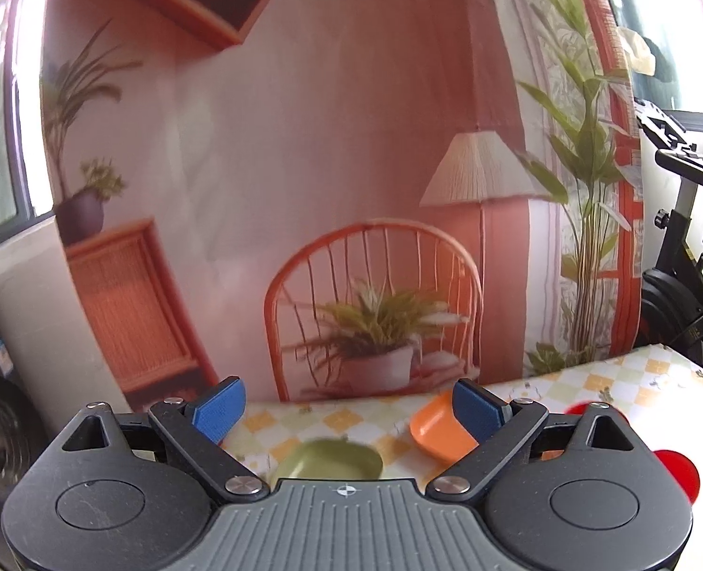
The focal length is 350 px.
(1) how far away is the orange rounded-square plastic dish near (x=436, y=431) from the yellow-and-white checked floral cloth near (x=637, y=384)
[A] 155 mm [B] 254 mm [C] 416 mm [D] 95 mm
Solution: C
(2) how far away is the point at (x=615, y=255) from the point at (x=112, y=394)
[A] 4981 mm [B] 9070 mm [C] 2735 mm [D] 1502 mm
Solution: D
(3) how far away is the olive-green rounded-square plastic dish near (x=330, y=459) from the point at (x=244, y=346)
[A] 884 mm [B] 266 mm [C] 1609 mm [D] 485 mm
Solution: B
